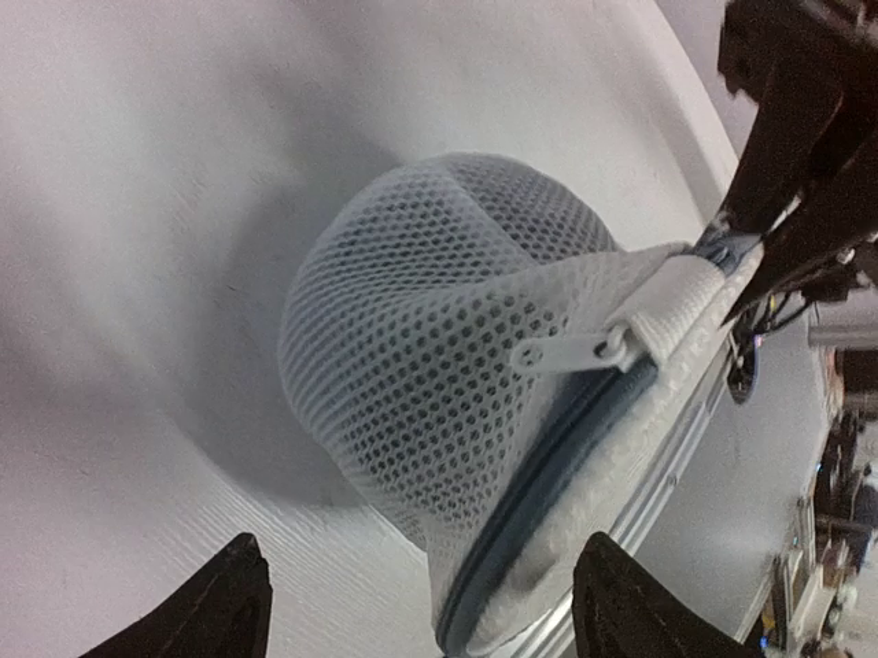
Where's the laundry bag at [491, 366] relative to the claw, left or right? right
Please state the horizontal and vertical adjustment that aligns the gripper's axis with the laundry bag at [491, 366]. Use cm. 1.7 cm right, then 2.9 cm up
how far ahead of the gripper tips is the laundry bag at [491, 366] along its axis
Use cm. 3.7 cm
